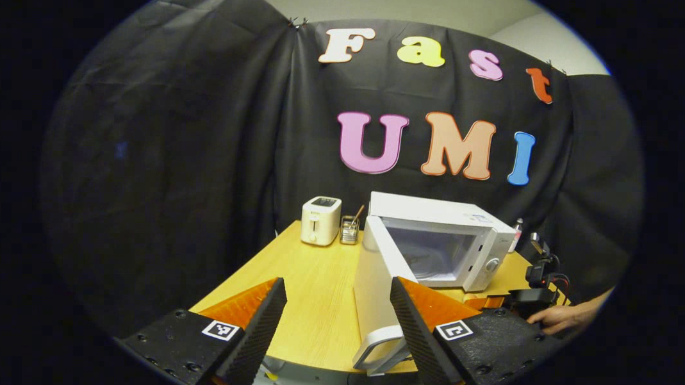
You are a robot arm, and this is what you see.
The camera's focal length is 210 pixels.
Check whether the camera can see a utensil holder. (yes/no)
Yes.
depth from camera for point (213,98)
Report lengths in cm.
Roughly 51.6 cm.
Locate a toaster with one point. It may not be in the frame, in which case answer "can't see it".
(321,220)
